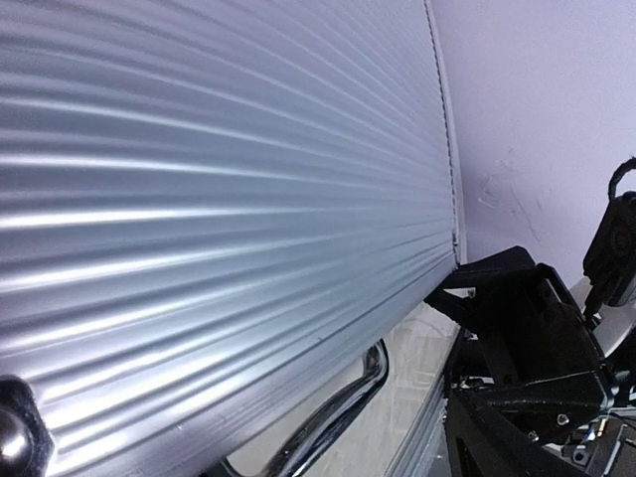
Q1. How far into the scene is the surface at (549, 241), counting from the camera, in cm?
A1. roughly 59.7 cm

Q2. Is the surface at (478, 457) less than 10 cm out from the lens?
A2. yep

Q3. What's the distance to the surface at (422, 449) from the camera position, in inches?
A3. roughly 13.9 in

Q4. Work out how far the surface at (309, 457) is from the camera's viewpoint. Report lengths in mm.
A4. roughly 159 mm

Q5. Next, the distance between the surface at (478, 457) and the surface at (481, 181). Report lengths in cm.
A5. roughly 66.6 cm

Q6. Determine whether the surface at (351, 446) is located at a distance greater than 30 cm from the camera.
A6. nope

